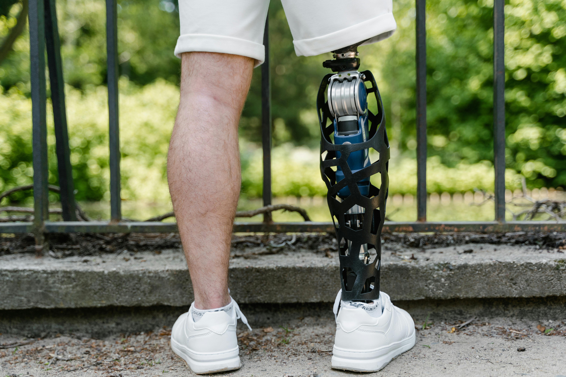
Input: Estimate the screw on prosthetic at (355,171)'s real width, not how big it looks in the image. Report lengths in m.
Output: For the screw on prosthetic at (355,171), the width is 0.112 metres.
Input: Give me the longest visible dimension of the blue hydraulic cylinder at (354,156). Report lengths in m.
Output: At its longest, the blue hydraulic cylinder at (354,156) measures roughly 0.138 metres.
Input: Could you tell me how long the screw on prosthetic at (355,171) is in the real world (m)?
Output: In the real world, the longest dimension of the screw on prosthetic at (355,171) is about 0.428 metres.
Input: How broad is the blue hydraulic cylinder at (354,156) (m)?
Output: The real width of the blue hydraulic cylinder at (354,156) is roughly 0.056 metres.
Input: how far apart the blue hydraulic cylinder at (354,156) and the screw on prosthetic at (355,171)
Report lengths in m.
Output: The estimated distance from the screw on prosthetic at (355,171) to the blue hydraulic cylinder at (354,156) is 0.024 metres.
